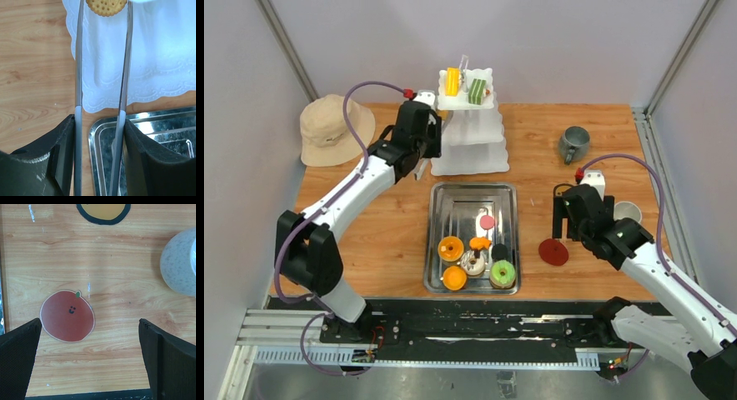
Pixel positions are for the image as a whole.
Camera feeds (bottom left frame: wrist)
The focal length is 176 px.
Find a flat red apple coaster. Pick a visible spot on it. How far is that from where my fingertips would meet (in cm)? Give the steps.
Where the fingertips would meet: at (90, 324), depth ≈ 14.9 cm
Flat red apple coaster: at (66, 315), depth ≈ 28.3 cm
Forward = object depth - fingertip depth = 28.3 - 14.9 = 13.4 cm
Right of the fingertips ≈ -4.3 cm
Down from the fingertips ≈ 0.4 cm
Distance = sqrt(forward^2 + right^2 + down^2) = sqrt(13.4^2 + (-4.3)^2 + 0.4^2) = 14.1 cm
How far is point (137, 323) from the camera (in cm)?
29.3
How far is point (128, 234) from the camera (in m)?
0.280
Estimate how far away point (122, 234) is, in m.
0.280
